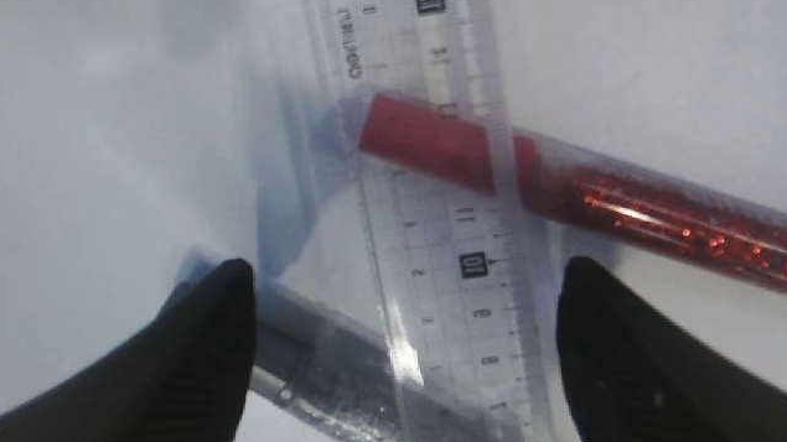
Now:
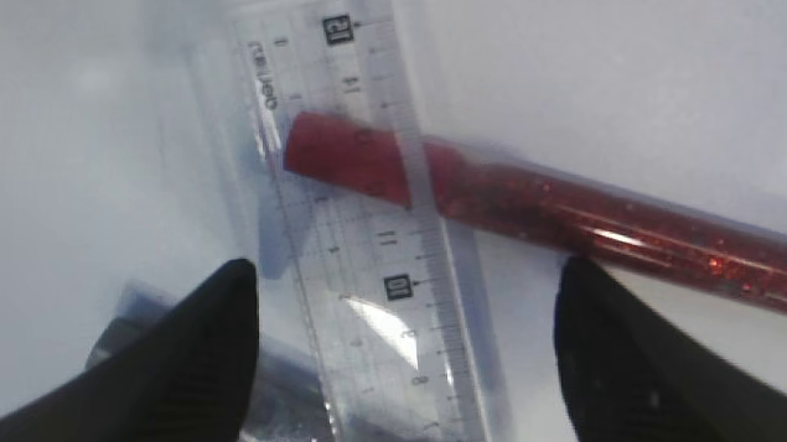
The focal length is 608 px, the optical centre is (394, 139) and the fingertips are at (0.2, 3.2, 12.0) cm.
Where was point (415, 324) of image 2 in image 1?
[489, 303]
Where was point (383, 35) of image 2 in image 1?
[476, 5]
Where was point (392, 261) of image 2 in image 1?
[468, 239]
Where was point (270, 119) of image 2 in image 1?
[353, 89]
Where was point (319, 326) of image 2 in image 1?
[390, 300]
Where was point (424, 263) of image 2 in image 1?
[502, 241]
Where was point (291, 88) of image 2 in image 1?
[377, 57]
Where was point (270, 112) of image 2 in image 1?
[354, 81]
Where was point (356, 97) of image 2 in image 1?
[443, 69]
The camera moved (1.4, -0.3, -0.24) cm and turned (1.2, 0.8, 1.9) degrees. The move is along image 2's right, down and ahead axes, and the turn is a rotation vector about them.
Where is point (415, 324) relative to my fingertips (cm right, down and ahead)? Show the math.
Same point in image 1: (489, 303)
Lens distortion: small
Corrected for the turn = (489, 303) rotated by (-1.2, -0.8, -1.9) degrees = (486, 313)
Shift in x = 486 - 415 = 71 px
Pixels from centre = 486 - 394 = 92 px
Depth = (focal length * move right - pixels from centre * move ahead) / shift = (608 * 1.4 - 92 * (-0.24)) / 71 = (851.2 - (-22.08)) / 71 = 873.28 / 71 = 12.3 cm
Right of the camera = (x - centre x) * depth / focal length = (415 - 394) * 12.3 / 608 = 0.4 cm
Down from the camera = (y - centre y) * depth / focal length = (324 - 139) * 12.3 / 608 = 3.7 cm
From the fingertips = (right, down, depth) - fingertips = (0.4, 3.7, 12.3) - (0.2, 3.2, 12.0) = (0.2, 0.5, 0.3) cm
If I closed now, would that point be between the fingertips? yes
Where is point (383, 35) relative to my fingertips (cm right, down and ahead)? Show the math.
Same point in image 1: (476, 5)
Lens distortion: small
Corrected for the turn = (476, 5) rotated by (-1.2, -0.8, -1.9) degrees = (463, 16)
Shift in x = 463 - 383 = 80 px
Pixels from centre = 463 - 394 = 69 px
Depth = (focal length * move right - pixels from centre * move ahead) / shift = (608 * 1.4 - 69 * (-0.24)) / 80 = (851.2 - (-16.56)) / 80 = 867.76 / 80 = 10.8 cm
Right of the camera = (x - centre x) * depth / focal length = (383 - 394) * 10.8 / 608 = -0.2 cm
Down from the camera = (y - centre y) * depth / focal length = (35 - 139) * 10.8 / 608 = -1.8 cm
From the fingertips = (right, down, depth) - fingertips = (-0.2, -1.8, 10.8) - (0.2, 3.2, 12.0) = (-0.4, -5.0, -1.2) cm
If I closed now, would that point be between the fingertips? no
